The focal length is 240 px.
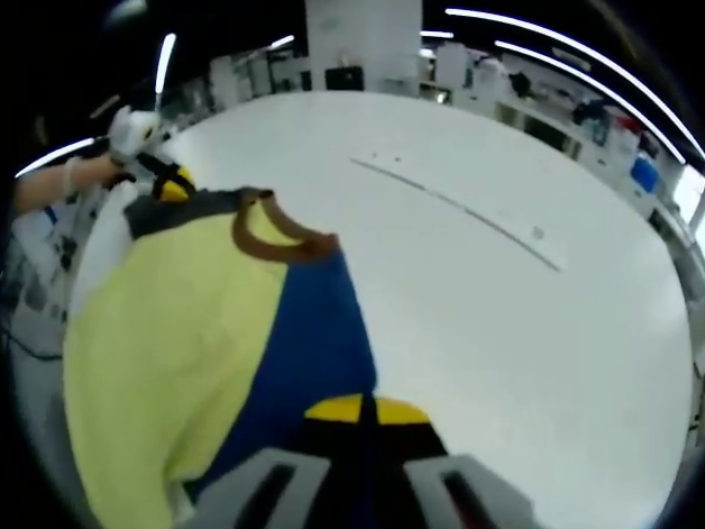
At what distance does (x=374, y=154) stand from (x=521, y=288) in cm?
26.4

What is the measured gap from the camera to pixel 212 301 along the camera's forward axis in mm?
159

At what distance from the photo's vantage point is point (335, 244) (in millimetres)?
184

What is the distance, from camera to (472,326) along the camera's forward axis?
13.9 cm

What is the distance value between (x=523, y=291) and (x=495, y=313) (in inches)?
1.56

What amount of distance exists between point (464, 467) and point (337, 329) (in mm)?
106

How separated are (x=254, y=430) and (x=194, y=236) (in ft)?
0.697

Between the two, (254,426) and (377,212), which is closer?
(254,426)

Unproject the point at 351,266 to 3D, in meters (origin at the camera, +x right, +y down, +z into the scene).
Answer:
(0.000, 0.002, 0.180)

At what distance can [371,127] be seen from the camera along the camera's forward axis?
42.3 cm

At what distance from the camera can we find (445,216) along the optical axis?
216 mm

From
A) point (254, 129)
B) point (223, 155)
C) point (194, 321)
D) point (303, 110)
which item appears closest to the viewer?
point (194, 321)

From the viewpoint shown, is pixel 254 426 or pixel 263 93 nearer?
pixel 254 426

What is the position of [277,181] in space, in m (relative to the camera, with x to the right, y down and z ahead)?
(-0.098, -0.110, 0.286)

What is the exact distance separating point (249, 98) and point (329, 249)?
6129 mm

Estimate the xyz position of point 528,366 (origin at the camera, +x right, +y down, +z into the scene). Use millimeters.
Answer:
(117, 65, 113)

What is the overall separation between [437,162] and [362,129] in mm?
194

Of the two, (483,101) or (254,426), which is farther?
(483,101)

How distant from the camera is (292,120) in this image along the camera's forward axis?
53.0 cm

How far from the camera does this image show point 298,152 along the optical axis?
0.352 metres

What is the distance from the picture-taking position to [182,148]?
608mm

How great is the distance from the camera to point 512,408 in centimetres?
9.8

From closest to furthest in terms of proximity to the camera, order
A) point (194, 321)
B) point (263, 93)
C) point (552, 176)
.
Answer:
point (194, 321) → point (552, 176) → point (263, 93)
